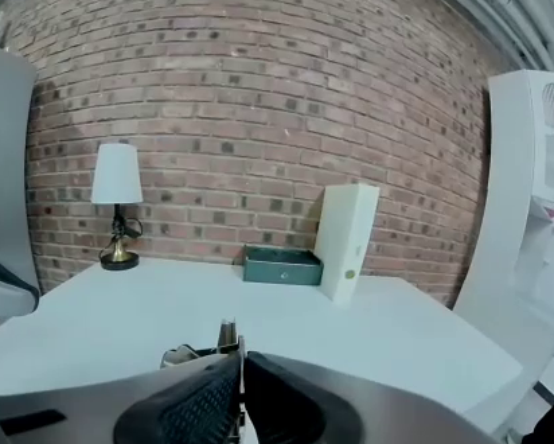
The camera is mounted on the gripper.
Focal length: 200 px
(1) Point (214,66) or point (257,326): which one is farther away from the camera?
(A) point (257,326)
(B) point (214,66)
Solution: (B)
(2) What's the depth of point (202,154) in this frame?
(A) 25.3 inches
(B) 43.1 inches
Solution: (A)
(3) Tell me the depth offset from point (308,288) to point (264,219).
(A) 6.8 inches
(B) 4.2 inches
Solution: (B)
